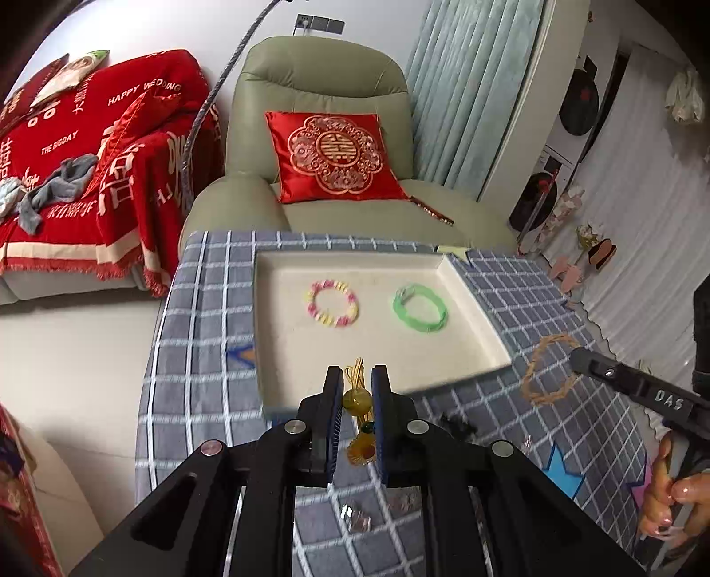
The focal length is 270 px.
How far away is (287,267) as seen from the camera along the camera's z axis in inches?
14.02

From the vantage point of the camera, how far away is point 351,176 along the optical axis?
2.529ft

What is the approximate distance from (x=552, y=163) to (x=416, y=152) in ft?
3.293

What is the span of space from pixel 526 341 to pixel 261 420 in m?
0.394

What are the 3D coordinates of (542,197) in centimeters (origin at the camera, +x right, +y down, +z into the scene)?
(102.9, -59.0, 119.0)

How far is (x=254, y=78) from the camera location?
691 millimetres

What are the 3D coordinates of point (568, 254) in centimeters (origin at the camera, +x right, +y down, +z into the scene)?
(173.3, -40.0, 174.4)

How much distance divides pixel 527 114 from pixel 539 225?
46.31 inches

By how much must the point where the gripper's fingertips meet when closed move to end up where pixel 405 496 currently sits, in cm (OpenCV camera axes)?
(4.2, 13.6, 6.6)

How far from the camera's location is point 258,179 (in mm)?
746

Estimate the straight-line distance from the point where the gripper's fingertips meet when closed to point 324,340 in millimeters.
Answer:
167

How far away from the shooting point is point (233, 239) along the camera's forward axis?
38.0cm

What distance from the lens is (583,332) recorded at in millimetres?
439

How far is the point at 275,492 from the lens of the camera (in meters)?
0.048

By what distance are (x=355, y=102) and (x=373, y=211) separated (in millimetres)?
554

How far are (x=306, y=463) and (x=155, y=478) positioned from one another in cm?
20.9

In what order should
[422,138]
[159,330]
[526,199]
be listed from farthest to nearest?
[526,199] > [422,138] > [159,330]

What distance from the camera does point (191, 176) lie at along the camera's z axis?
85.6 cm

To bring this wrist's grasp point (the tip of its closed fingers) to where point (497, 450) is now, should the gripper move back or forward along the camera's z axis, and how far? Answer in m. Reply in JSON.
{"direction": "back", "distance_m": 0.070}

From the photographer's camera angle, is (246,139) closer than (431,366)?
No

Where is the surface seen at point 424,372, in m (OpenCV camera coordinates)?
(0.075, 0.077, 0.294)

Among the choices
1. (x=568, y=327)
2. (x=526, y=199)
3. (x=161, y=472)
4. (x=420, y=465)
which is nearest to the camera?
(x=420, y=465)

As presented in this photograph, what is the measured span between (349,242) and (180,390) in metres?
0.331

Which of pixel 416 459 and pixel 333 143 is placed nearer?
pixel 416 459

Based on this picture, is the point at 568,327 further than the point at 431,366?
Yes

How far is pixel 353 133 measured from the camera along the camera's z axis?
789mm

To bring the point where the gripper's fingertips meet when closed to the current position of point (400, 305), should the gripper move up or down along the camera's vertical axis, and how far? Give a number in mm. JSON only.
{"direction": "up", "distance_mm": 32}
